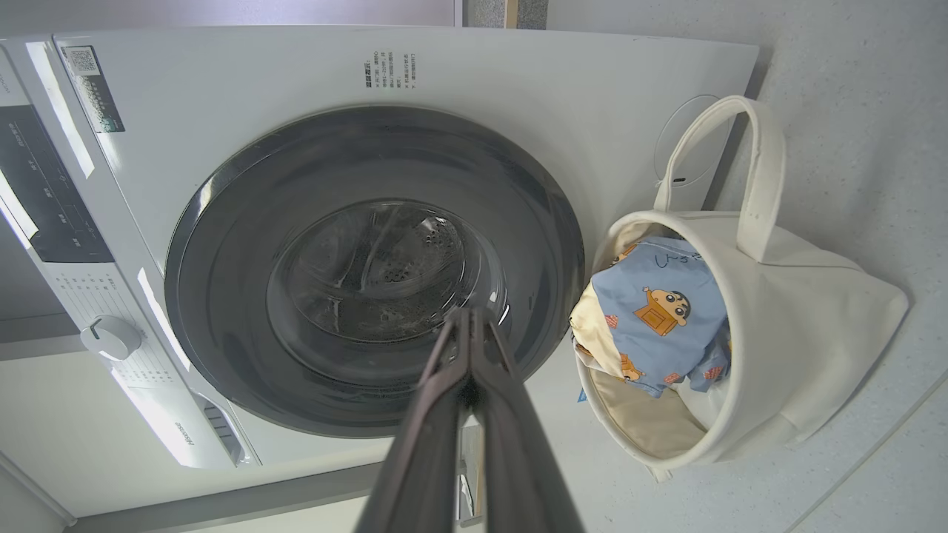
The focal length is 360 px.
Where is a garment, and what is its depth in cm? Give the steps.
Pixel: (656, 291)
Edge pixels: (640, 241), (683, 376)
Size in the image = sqrt((683 - 640)^2 + (376 - 241)^2) = 142 px
True size ≈ 15.6 cm
Distance = focal length * true size / size in the image = 360 * 15.6 / 142 = 39.5 cm
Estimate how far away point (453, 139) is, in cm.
33.8
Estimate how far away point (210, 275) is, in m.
0.371
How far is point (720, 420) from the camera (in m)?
0.315
